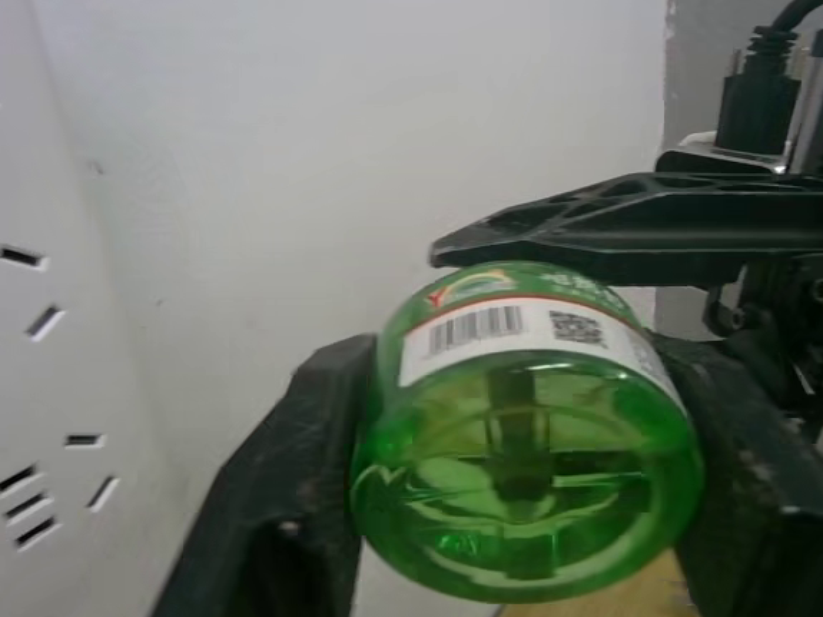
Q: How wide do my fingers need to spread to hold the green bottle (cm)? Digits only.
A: 4.0
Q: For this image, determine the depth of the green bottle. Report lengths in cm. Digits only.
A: 7.0
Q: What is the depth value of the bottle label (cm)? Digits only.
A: 7.0
